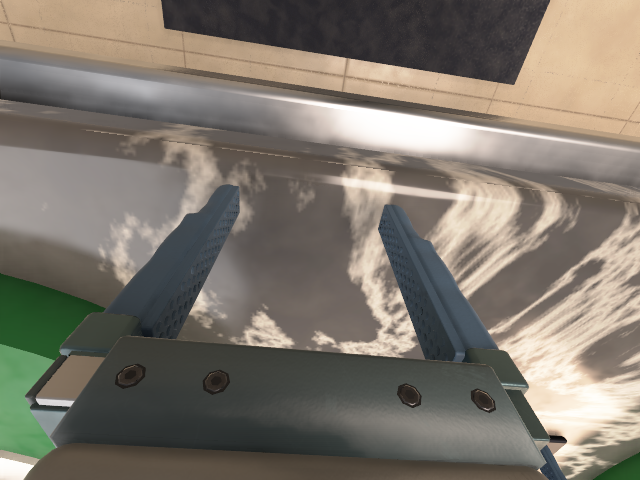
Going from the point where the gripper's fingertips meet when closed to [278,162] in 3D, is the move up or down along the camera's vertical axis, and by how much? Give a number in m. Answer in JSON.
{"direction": "up", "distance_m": 0.028}

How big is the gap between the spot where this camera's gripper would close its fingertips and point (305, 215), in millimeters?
21

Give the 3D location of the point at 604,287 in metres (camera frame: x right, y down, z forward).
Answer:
(0.217, 0.036, 0.223)

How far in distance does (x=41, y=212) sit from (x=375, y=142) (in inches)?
9.03

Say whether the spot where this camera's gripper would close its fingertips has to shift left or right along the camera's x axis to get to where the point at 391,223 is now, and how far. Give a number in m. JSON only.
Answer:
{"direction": "right", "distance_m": 0.041}

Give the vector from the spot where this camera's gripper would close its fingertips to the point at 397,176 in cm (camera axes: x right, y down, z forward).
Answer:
(5.3, -2.1, 1.3)

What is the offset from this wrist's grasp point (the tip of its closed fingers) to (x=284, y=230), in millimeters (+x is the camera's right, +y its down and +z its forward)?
(-19, 12, 26)

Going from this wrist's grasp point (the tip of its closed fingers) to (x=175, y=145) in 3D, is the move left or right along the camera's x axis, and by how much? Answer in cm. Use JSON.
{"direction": "left", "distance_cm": 7.9}

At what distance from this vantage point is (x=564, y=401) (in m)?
0.30

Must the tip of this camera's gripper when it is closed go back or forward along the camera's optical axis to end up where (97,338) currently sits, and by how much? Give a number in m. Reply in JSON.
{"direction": "back", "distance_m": 0.101}

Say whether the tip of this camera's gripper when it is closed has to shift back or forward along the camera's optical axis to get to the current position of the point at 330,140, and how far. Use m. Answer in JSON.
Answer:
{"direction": "forward", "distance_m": 0.055}

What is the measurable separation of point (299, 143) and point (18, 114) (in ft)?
0.54

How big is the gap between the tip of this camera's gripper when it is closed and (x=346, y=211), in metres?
0.03

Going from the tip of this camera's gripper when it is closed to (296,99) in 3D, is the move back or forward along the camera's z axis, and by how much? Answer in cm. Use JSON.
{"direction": "forward", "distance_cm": 4.0}

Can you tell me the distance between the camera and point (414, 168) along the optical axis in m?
0.19

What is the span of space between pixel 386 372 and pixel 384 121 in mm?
196

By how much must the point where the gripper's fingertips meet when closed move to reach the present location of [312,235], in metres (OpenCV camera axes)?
(0.000, 0.015, 0.029)

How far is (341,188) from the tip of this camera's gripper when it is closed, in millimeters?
25

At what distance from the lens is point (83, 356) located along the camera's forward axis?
0.06m

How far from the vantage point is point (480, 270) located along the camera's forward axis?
213mm
